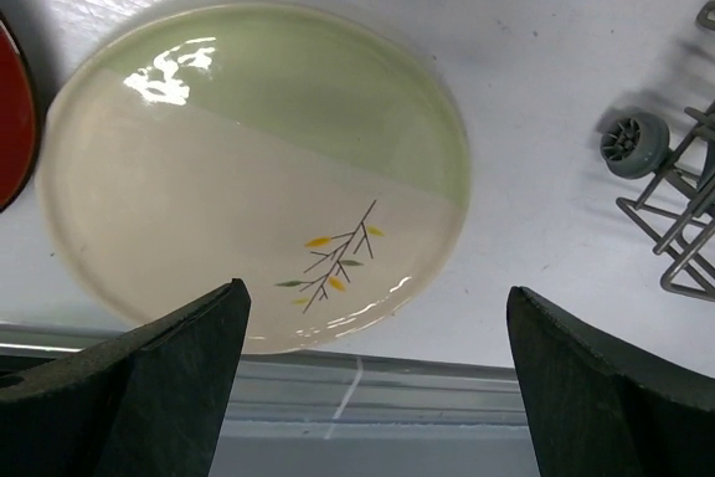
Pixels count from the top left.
**Question:** To extend this photo's scene beyond the small wheel at (x=636, y=140), continuing away from the gripper, should I add canvas on the left or right edge?
**Answer:** Right.

**Question:** If a tool sits on the right side of the small wheel at (x=636, y=140) in the camera's view and pushes it sideways, will the small wheel at (x=636, y=140) move away from the gripper?
**Answer:** No.

